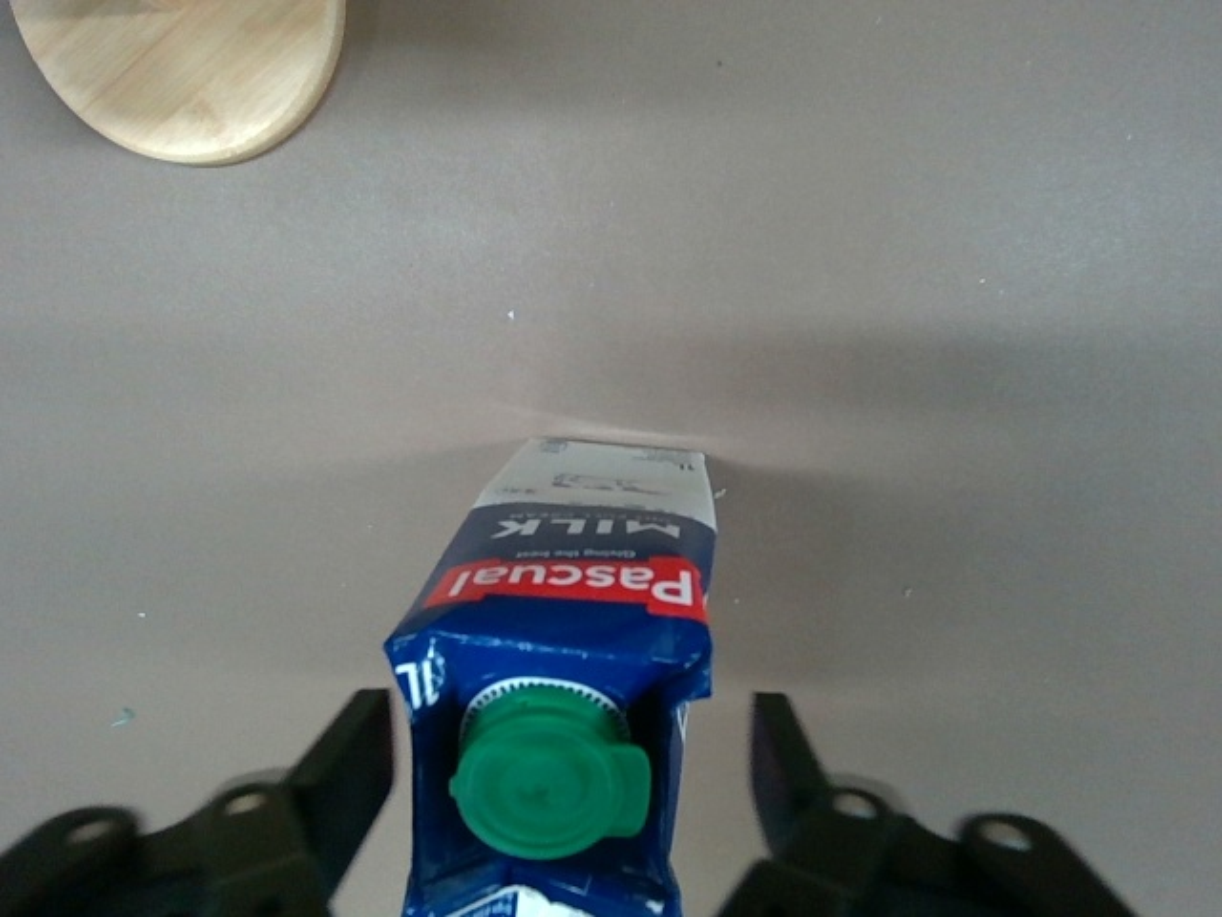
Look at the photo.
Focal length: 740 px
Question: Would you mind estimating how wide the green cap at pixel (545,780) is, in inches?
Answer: Probably around 1.4 in.

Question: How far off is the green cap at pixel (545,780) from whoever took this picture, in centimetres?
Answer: Its depth is about 13.0 cm.

